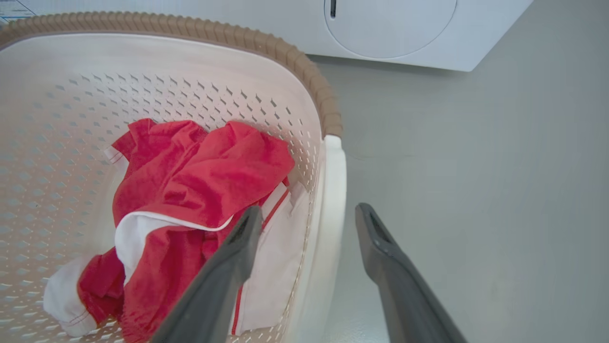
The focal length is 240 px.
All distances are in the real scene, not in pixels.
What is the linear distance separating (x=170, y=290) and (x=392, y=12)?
26.5cm

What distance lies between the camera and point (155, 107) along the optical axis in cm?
21.2

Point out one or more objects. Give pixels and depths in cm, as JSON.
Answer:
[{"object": "round door", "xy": [390, 24], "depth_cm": 18.8}, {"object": "white washer", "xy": [480, 38], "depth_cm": 18.3}]

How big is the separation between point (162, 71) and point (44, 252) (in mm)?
204

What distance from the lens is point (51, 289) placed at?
5.91 inches

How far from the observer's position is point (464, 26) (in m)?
0.176

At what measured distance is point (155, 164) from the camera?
0.749 feet

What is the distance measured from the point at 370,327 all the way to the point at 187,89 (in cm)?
27.1

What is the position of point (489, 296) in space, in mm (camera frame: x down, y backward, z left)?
(120, -220, -180)

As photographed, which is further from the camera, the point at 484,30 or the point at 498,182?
the point at 498,182

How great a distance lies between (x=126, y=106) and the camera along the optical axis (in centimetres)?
21.5

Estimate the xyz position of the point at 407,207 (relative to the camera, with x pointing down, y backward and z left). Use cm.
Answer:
(3.7, -24.4, -10.8)

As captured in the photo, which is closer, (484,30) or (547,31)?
(484,30)

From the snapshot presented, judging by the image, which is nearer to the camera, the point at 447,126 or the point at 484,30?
the point at 484,30

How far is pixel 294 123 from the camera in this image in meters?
0.165

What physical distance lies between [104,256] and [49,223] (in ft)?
0.281

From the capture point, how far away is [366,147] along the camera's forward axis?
26.0 centimetres

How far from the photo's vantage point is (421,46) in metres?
0.205
